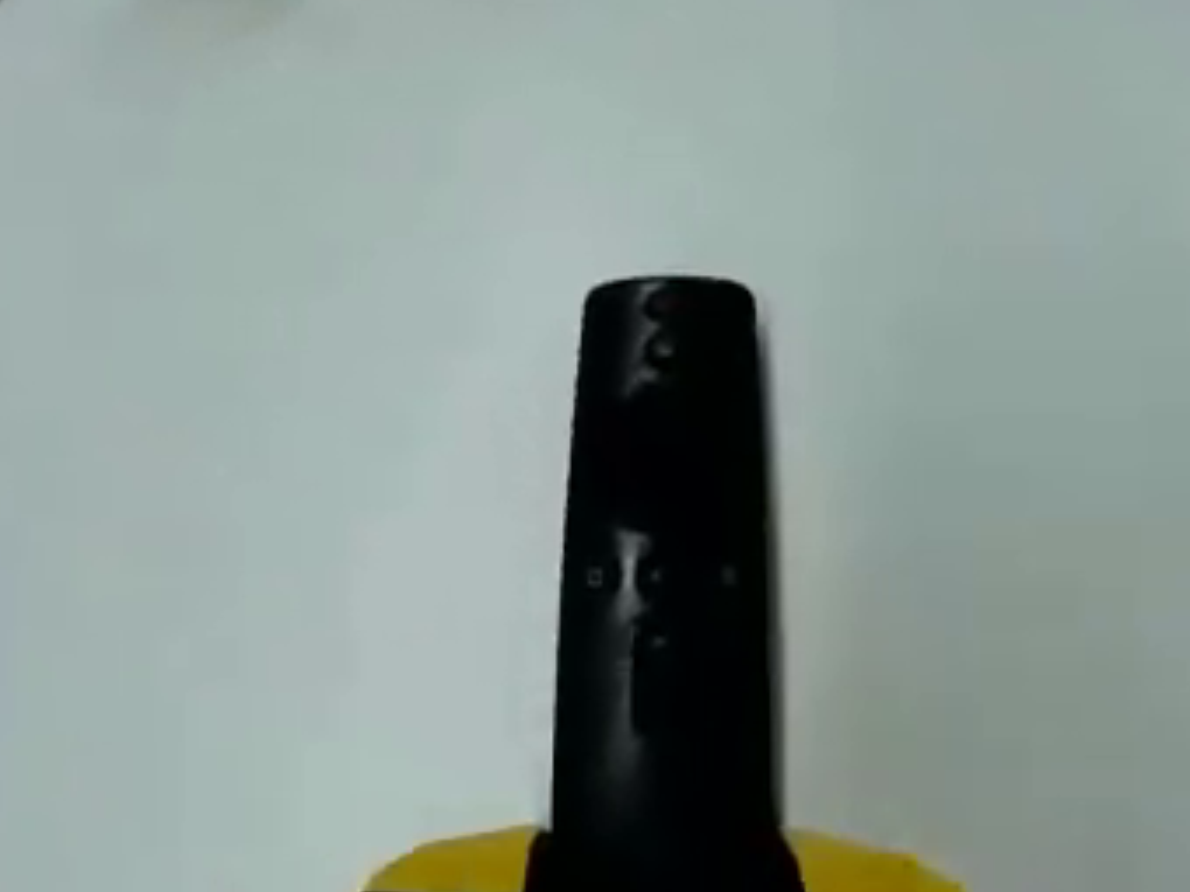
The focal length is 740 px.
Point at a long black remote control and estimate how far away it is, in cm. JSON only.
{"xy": [663, 869], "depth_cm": 10.3}
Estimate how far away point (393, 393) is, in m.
0.166
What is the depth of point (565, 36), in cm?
22.3
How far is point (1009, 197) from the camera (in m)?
0.186
